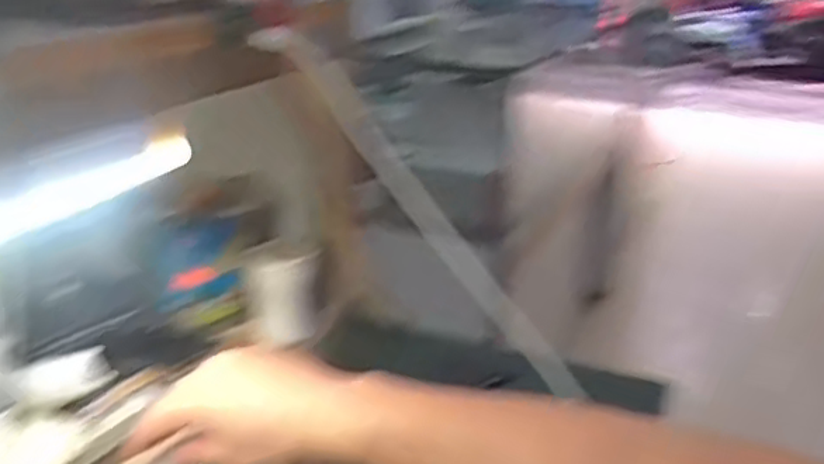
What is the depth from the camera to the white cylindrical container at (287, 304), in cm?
73.8
